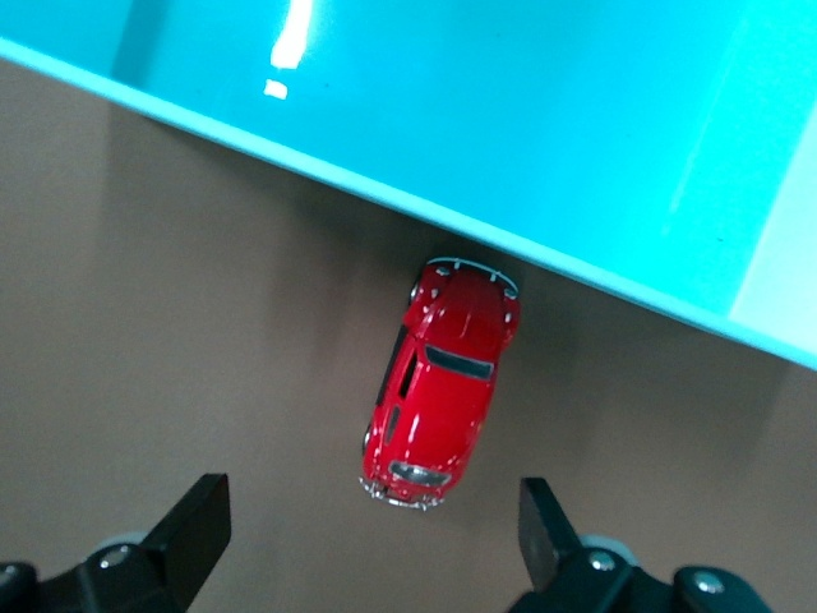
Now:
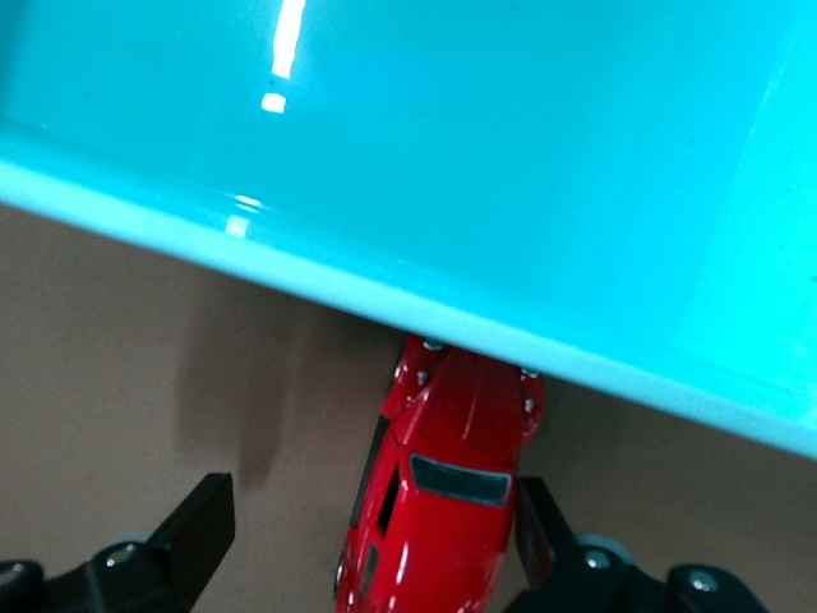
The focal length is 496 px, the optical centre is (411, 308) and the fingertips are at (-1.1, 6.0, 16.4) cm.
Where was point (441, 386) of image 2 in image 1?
[447, 299]
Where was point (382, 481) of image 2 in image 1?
[403, 366]
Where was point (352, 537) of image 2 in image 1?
[378, 411]
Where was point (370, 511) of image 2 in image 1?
[393, 387]
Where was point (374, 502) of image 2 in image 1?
[396, 380]
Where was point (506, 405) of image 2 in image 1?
[492, 316]
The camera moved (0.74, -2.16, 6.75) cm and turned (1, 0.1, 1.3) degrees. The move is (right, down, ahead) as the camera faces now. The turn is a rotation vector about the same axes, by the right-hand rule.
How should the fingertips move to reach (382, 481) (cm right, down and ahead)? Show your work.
Same point in image 1: (403, 366)
Lens distortion: small
Corrected for the turn = (403, 366) rotated by (-1, -0.1, -1.3) degrees = (404, 375)
Disparity in y = 375 − 481 = -106 px
Pixels from centre = 375 − 308 = 67 px
Depth = (focal length × move down − pixels from centre × move ahead) ÷ disparity = (496 × (-2.16) − 67 × 6.75) ÷ (-106) = (-1071.36 − 452.25) ÷ (-106) = -1523.61 ÷ (-106) = 14.4 cm
Right of the camera = (x − centre x) × depth ÷ focal length = (382 − 411) × 14.4 ÷ 496 = -0.8 cm
Down from the camera = (y − centre y) × depth ÷ focal length = (481 − 308) × 14.4 ÷ 496 = 5.0 cm
Offset = (right, down, depth) − fingertips = (-0.8, 5.0, 14.4) − (-1.1, 6.0, 16.4) = (0.3, -1.0, -2.0) cm
Between the fingers? maybe
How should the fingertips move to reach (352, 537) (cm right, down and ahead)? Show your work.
Same point in image 1: (378, 411)
Lens distortion: small
Corrected for the turn = (378, 411) rotated by (-1, -0.1, -1.3) degrees = (379, 421)
Disparity in y = 421 − 537 = -116 px
Pixels from centre = 421 − 308 = 113 px
Depth = (focal length × move down − pixels from centre × move ahead) ÷ disparity = (496 × (-2.16) − 113 × 6.75) ÷ (-116) = (-1071.36 − 762.75) ÷ (-116) = -1834.11 ÷ (-116) = 15.8 cm
Right of the camera = (x − centre x) × depth ÷ focal length = (352 − 411) × 15.8 ÷ 496 = -1.9 cm
Down from the camera = (y − centre y) × depth ÷ focal length = (537 − 308) × 15.8 ÷ 496 = 7.3 cm
Offset = (right, down, depth) − fingertips = (-1.9, 7.3, 15.8) − (-1.1, 6.0, 16.4) = (-0.8, 1.3, -0.6) cm
Between the fingers? maybe
